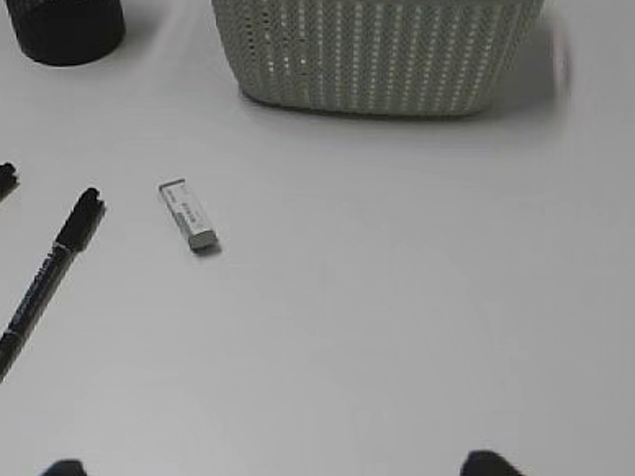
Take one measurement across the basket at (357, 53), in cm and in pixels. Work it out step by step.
Real size ≈ 17.5 cm
Edges: (226, 53), (514, 53)
Size in the image = 514 - 226 = 288 px
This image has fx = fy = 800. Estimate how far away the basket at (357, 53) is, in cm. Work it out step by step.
Distance from the camera = focal length · real size / size in the image = 800 · 17.5 / 288 = 48.6 cm
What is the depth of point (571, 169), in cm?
49.1
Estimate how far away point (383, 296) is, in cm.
43.5
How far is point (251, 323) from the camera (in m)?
0.426
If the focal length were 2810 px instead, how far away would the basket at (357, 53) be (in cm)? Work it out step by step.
Distance from the camera = focal length · real size / size in the image = 2810 · 17.5 / 288 = 170.7 cm
